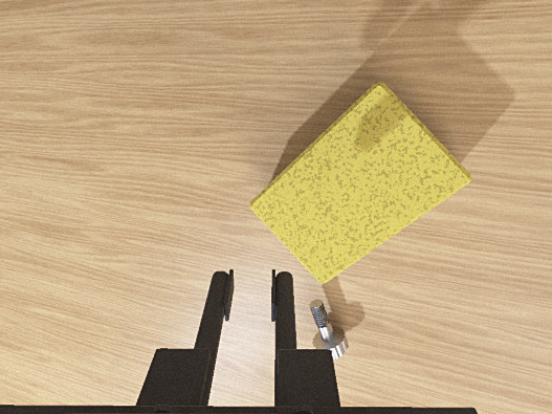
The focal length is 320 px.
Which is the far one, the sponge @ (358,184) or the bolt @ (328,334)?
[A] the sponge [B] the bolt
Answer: B
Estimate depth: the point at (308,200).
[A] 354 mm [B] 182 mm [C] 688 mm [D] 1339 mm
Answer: B
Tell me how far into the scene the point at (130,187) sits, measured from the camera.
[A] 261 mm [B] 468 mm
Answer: A
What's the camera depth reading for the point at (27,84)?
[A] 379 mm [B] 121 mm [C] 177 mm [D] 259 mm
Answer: D
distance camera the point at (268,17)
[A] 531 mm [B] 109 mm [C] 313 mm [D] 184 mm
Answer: D
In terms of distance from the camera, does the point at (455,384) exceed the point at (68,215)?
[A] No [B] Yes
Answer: A
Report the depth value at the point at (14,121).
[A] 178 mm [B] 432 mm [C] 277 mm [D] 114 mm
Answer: C
